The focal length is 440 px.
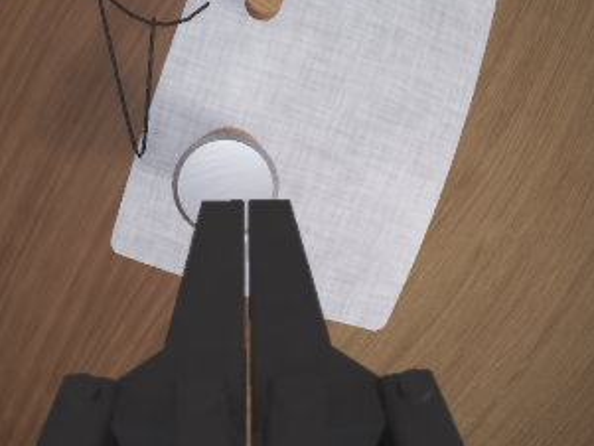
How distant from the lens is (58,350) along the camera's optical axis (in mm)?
400

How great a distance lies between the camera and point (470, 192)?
119.6cm

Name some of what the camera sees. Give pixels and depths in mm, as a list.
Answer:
- can (223, 172): 257 mm

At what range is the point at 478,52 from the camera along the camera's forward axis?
1.259 ft

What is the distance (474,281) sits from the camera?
127.0cm

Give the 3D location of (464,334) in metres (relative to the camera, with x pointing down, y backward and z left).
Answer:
(0.364, -1.314, -0.542)

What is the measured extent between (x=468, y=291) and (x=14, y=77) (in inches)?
50.46

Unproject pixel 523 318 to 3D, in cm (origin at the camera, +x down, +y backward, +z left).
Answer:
(34.0, -134.2, -77.7)

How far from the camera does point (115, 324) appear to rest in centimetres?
40.0

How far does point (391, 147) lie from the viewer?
15.49 inches

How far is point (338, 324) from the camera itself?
4.053 ft

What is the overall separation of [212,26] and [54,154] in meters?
0.19

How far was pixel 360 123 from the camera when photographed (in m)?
0.38
